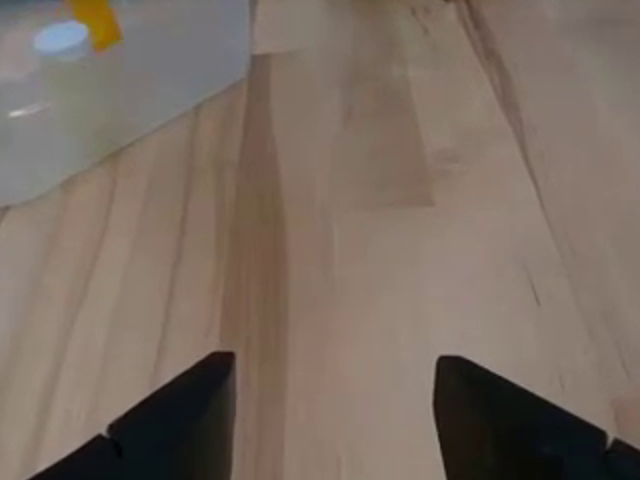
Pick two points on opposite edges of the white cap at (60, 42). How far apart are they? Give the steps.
Real size ~ 2.7 cm
Opposite edges: (33, 42), (91, 42)
Size in pixels = 91 - 33 = 58 px
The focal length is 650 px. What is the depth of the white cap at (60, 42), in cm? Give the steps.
Distance from the camera = focal length * real size / size in pixels = 650 * 2.7 / 58 = 30.3 cm
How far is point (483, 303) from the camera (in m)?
0.253
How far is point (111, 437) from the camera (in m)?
0.075
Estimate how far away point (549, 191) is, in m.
0.292
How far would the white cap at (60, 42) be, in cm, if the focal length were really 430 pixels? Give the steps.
Distance from the camera = focal length * real size / size in pixels = 430 * 2.7 / 58 = 20.0 cm
